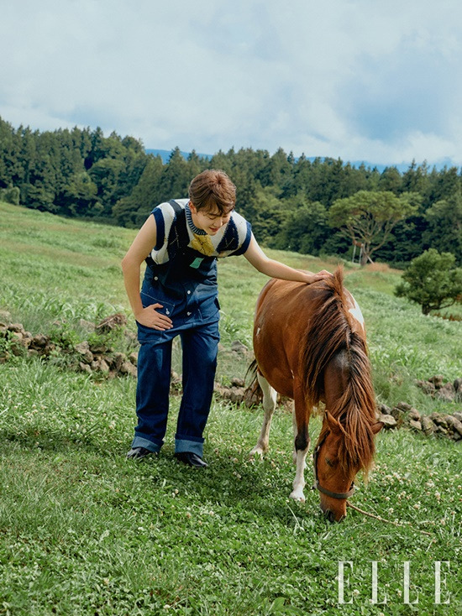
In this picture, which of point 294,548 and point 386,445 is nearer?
point 294,548

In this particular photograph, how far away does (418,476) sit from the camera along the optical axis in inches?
188

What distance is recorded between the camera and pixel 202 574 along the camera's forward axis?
3037 mm

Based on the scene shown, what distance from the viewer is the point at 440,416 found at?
683cm

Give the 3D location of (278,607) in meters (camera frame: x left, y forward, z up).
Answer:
(-0.24, 2.84, -1.49)

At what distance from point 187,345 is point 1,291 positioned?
7127 mm

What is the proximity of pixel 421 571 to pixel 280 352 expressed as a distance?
195 centimetres

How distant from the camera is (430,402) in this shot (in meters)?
7.96

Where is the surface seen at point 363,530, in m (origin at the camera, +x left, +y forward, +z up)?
(-0.86, 3.73, -1.45)

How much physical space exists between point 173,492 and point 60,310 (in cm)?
564

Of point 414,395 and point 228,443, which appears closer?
point 228,443

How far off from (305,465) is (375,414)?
1.10 m

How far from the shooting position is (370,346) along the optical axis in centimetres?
1173

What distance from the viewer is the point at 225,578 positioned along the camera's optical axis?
3.02 meters

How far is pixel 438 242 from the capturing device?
2426 inches

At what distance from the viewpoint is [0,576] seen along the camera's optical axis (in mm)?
2723

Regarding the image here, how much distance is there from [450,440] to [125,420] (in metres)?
3.73

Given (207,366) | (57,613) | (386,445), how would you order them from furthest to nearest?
(386,445) > (207,366) > (57,613)

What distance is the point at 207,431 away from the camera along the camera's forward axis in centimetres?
531

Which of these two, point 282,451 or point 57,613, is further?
point 282,451

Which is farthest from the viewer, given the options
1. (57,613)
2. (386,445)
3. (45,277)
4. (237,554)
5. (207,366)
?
(45,277)

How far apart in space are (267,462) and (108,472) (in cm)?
136

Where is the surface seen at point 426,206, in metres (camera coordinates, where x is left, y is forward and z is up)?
(-22.54, 66.00, 11.68)
